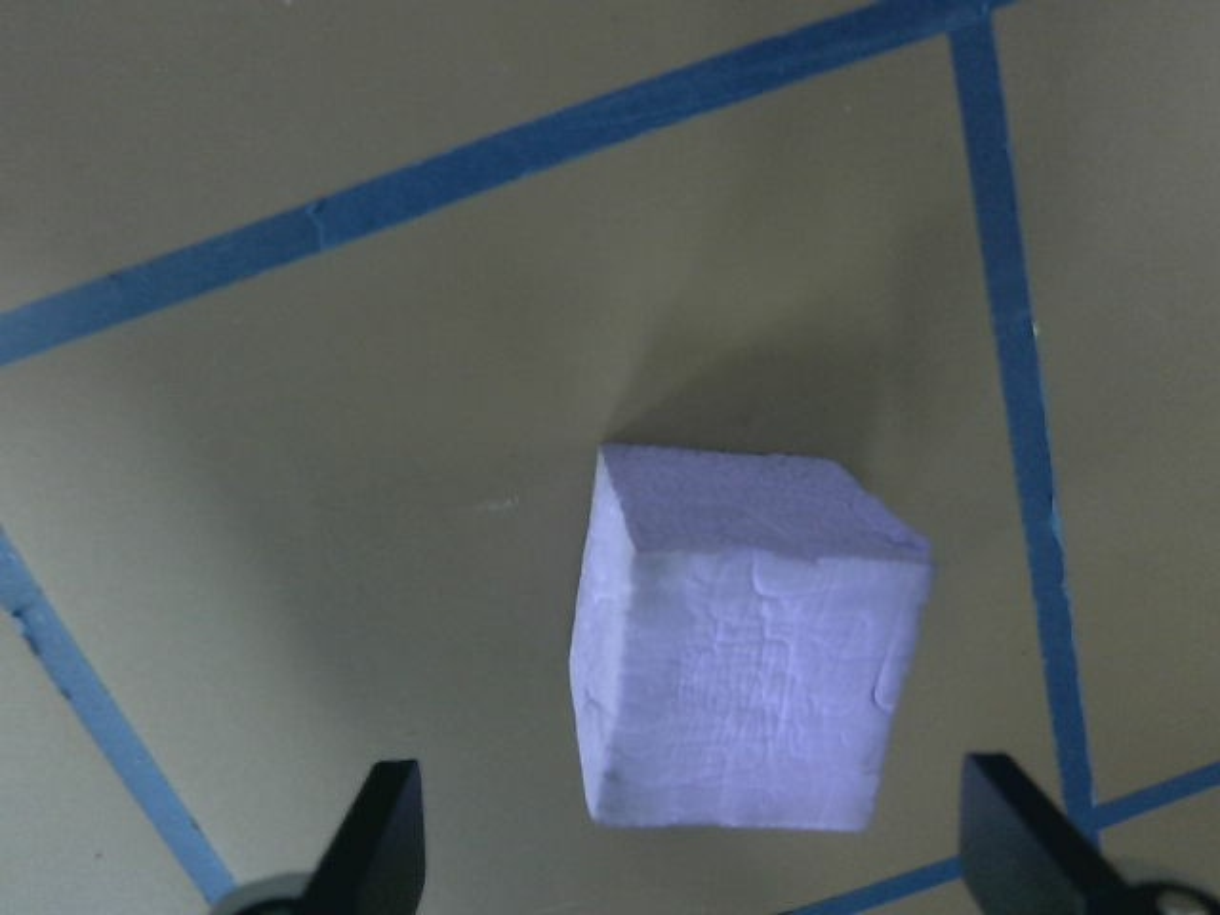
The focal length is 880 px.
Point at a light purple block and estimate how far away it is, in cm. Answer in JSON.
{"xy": [746, 649], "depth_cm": 16.1}
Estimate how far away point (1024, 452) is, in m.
0.222
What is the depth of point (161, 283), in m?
0.183
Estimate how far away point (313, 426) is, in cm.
19.7
